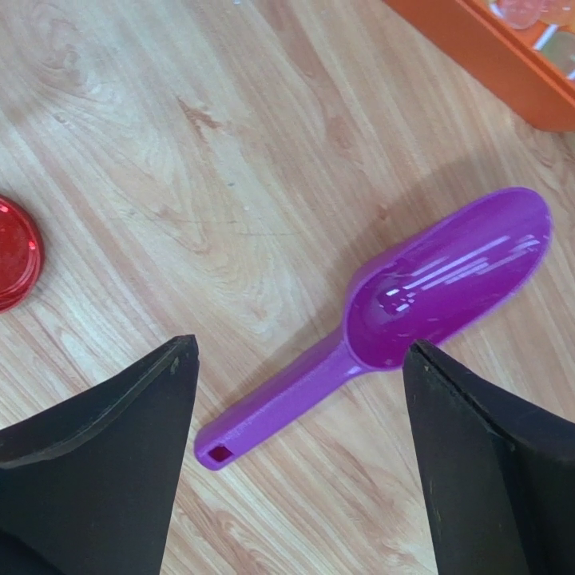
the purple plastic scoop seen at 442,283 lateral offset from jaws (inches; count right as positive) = +3.0
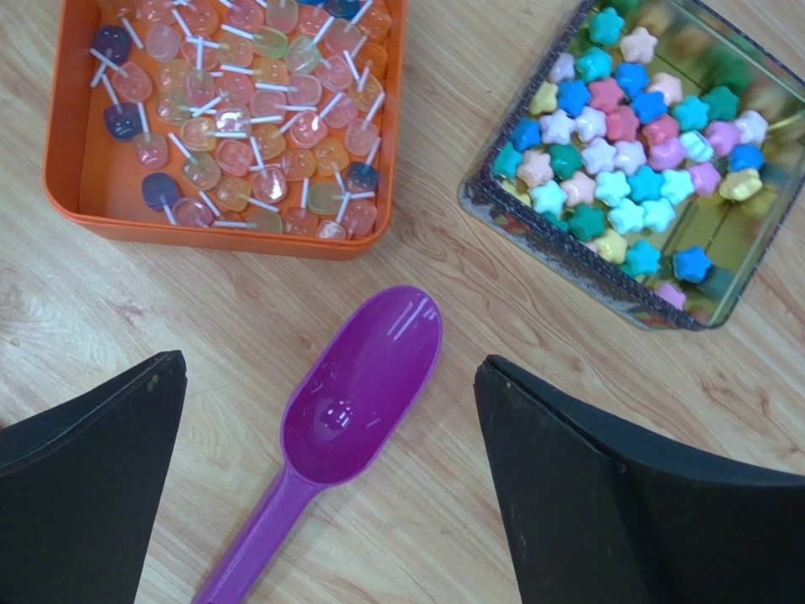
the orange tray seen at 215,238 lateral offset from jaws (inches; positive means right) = -2.5
